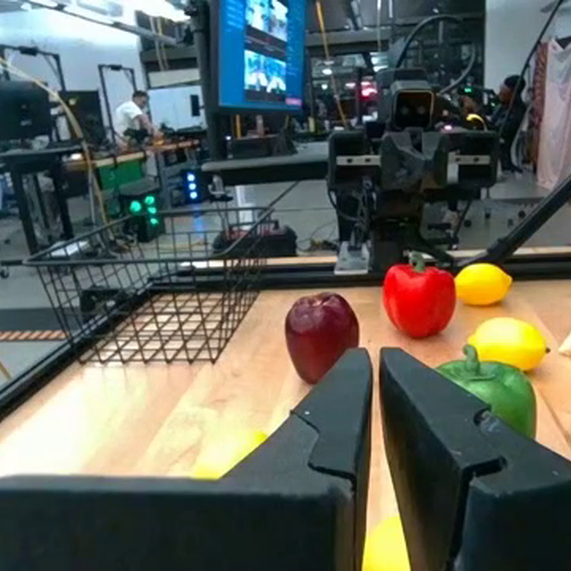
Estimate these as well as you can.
Q: Which direction, left or right, in the image should the red pepper @ column 421, row 302 be carried to place it onto the lemon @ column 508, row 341?
A) left
B) right
A: B
Q: From the camera's view, the lemon is on which side of the red pepper @ column 421, row 302: right or left?
A) right
B) left
A: A
